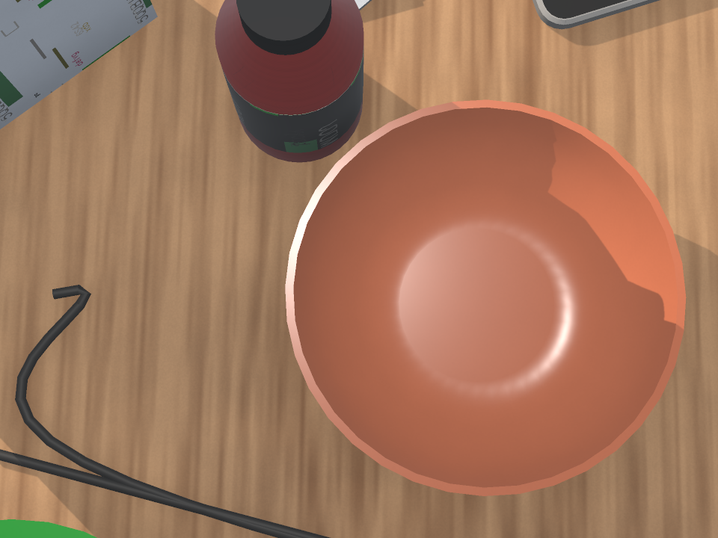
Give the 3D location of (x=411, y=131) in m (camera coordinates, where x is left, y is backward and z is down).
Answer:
(-0.020, -0.439, -0.052)

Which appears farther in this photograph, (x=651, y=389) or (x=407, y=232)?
(x=407, y=232)

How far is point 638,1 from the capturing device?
474mm

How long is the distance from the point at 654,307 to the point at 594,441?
5.5 cm

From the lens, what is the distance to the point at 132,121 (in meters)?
0.473

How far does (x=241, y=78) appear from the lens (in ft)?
1.291

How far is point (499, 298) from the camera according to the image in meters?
0.457

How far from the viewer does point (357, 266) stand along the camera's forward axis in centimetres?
45.3

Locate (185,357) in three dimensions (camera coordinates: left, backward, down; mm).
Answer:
(68, -457, 35)

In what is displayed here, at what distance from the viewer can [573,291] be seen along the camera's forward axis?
1.500 feet

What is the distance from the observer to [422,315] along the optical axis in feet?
1.494

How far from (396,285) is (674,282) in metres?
0.105

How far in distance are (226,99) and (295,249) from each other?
8.4 cm

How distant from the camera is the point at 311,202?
0.430 m

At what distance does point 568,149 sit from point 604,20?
0.235ft

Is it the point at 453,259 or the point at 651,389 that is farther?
the point at 453,259
